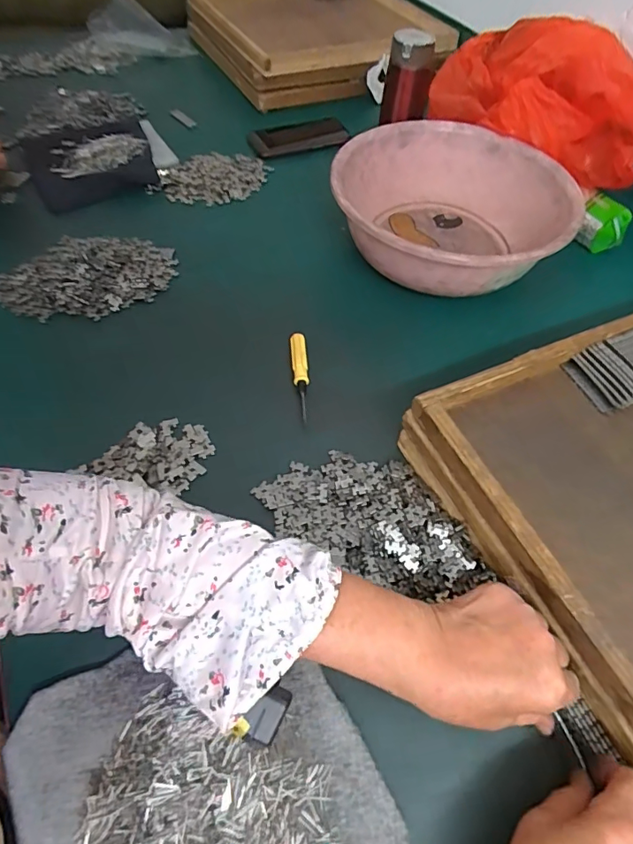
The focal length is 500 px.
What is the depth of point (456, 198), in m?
0.588
